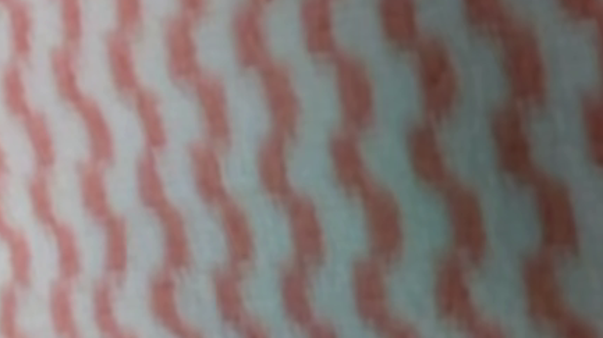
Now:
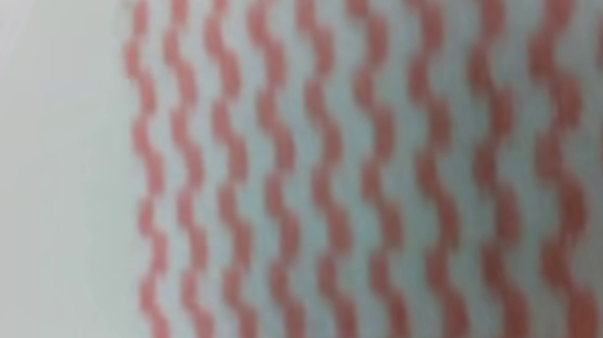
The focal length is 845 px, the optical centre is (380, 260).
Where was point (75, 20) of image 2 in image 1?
out of view
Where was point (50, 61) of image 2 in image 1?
out of view
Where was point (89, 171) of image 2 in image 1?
out of view
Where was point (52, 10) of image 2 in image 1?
out of view
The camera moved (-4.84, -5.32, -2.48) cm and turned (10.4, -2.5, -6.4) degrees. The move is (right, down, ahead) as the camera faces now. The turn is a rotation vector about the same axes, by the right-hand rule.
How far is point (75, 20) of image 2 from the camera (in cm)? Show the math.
In image 1: out of view, so can't triangulate
Depth by eye ≈ 24.3 cm
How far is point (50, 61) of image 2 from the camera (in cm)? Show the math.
In image 1: out of view, so can't triangulate
Depth by eye ≈ 24.8 cm
